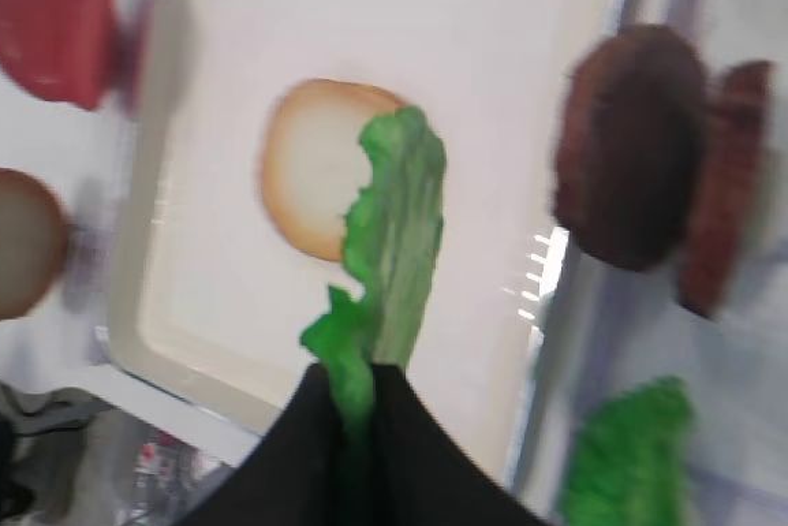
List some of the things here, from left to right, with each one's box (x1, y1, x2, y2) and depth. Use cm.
- round bread bun: [261, 79, 407, 261]; 34.7 cm
- brown meat patty: [553, 26, 705, 271]; 24.5 cm
- brown meat patty: [679, 61, 773, 317]; 20.2 cm

